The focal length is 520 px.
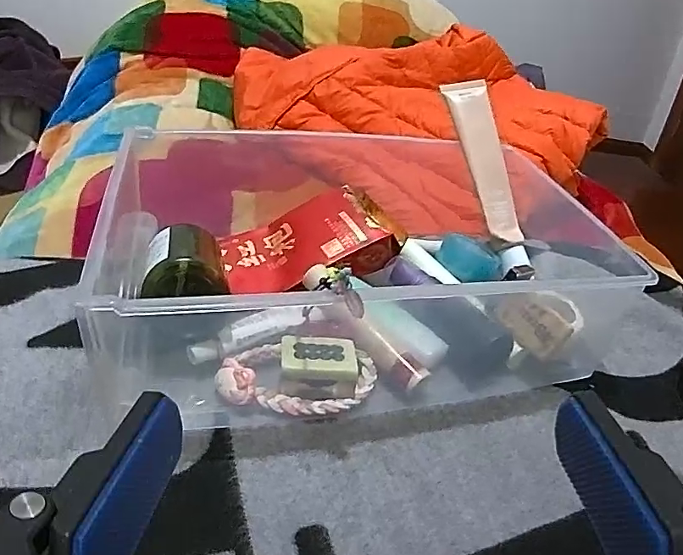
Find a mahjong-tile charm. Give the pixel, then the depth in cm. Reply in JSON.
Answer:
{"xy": [317, 361], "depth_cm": 19.7}

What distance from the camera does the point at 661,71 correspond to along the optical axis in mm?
1984

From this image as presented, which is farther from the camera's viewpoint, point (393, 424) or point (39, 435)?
point (393, 424)

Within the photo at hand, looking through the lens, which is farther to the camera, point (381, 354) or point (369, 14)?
point (369, 14)

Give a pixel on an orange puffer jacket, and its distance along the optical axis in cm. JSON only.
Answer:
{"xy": [413, 84], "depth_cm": 65.2}

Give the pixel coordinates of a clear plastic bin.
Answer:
(370, 253)

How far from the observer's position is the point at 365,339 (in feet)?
0.643

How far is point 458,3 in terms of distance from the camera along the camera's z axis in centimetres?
166.1

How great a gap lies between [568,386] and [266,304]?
0.583 ft

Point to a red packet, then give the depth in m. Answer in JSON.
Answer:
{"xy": [302, 253], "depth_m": 0.288}

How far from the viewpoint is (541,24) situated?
176.1 centimetres

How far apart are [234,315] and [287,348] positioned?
0.088ft

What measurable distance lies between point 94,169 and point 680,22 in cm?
247.5

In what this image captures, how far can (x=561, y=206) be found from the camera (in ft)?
0.966

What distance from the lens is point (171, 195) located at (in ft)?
0.992

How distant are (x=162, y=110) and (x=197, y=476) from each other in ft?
1.872

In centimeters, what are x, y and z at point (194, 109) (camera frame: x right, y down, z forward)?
(-20.0, -22.4, 65.7)

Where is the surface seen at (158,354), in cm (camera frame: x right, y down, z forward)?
(-6.4, 2.7, 17.4)

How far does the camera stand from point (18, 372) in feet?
0.673

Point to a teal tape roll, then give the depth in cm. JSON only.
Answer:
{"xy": [468, 255], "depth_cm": 30.6}

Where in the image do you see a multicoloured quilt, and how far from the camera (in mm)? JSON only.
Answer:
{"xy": [218, 41], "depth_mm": 754}

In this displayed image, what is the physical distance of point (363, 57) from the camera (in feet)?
2.080

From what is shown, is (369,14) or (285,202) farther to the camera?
(369,14)
